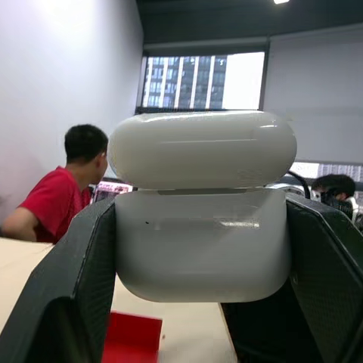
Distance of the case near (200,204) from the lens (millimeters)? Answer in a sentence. From the viewpoint of this photo, the case near (200,204) is 86 mm away.
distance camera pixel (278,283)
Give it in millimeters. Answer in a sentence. Seen from the camera, pixel (278,283) lies at a depth of 83 mm.
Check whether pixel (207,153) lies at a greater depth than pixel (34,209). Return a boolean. False
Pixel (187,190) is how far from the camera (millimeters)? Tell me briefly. In camera coordinates, pixel (187,190) has a depth of 87 mm.
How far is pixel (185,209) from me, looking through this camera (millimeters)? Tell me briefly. From the lens, pixel (185,209) is about 85 mm away.
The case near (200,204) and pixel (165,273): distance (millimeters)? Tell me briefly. Straight-line distance, the case near (200,204) to pixel (165,273): 21 mm.
